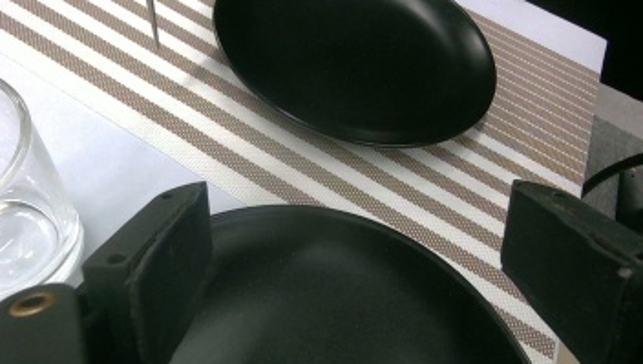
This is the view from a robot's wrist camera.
shallower of the surface at <357, 203> and the surface at <428, 328>	The surface at <428, 328>
distance from camera to the surface at <390, 236>	19.2 cm
nearer item, the surface at <15, 96> vs the surface at <530, 39>	The surface at <15, 96>
sensor-to-surface at <205, 321> distance	16.9 cm
the surface at <623, 68> range from camera	110.6 cm
measured distance the surface at <623, 68> to the surface at <15, 96>	139.3 cm
the surface at <357, 203> ↔ the surface at <530, 39> distance	27.5 cm
